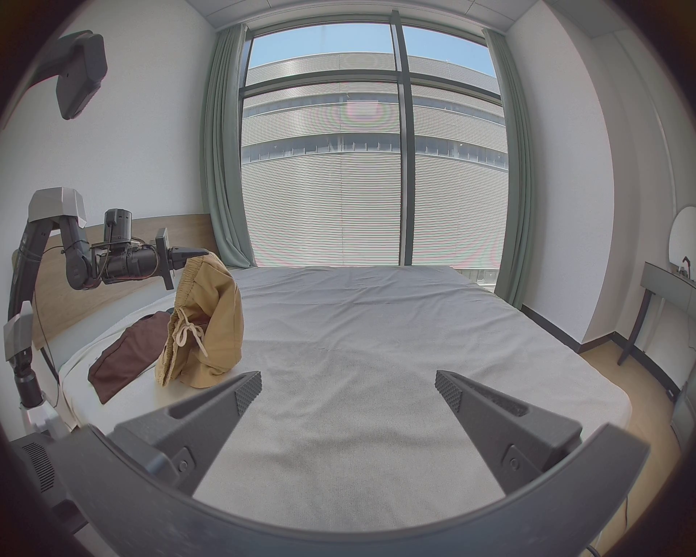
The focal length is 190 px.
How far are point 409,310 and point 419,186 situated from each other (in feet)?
3.452

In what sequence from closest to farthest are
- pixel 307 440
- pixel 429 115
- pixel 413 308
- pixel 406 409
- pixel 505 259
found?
pixel 307 440 → pixel 406 409 → pixel 413 308 → pixel 429 115 → pixel 505 259

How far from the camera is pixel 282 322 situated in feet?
2.206

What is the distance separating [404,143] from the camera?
1223 mm

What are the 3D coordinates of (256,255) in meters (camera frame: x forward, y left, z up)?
(1.525, 0.791, 0.203)

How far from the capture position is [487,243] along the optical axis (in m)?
1.382

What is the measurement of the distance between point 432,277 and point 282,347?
0.993m

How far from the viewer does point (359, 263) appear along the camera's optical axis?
158.6cm

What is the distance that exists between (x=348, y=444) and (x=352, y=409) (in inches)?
3.03

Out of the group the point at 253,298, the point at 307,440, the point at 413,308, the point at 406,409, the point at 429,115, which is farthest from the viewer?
the point at 429,115

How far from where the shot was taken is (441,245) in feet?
4.676

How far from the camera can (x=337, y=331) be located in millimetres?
614

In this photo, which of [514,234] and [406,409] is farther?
[514,234]

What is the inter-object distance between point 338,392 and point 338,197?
1.378 metres

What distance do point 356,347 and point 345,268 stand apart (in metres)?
0.899

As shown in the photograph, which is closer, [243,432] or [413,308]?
[243,432]

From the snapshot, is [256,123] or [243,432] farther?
[256,123]

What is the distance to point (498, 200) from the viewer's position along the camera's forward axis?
126.9cm

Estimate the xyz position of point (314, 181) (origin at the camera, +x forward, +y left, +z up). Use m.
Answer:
(1.378, 0.262, 0.770)

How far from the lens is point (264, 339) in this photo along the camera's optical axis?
568 millimetres

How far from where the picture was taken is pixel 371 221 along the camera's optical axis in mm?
1492

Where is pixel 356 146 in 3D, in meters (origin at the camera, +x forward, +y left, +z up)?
(1.308, -0.075, 1.050)

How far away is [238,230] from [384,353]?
4.758 feet
